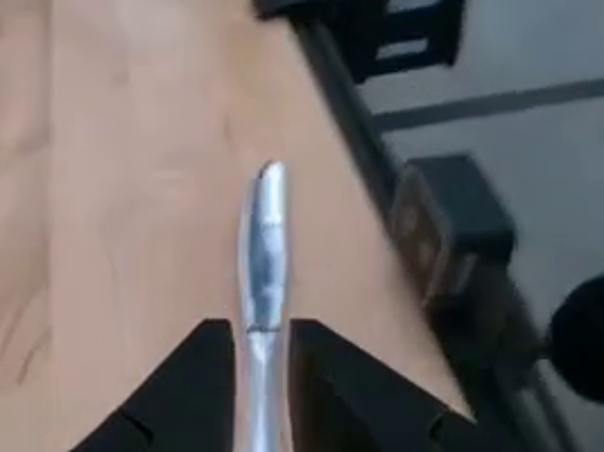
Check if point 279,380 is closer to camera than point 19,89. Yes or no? Yes
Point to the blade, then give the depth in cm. 263,236, 33 centimetres
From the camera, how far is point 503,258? Approx. 27 centimetres
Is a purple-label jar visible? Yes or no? No
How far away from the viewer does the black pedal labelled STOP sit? I can't answer that: there isn't a black pedal labelled STOP in the photo.
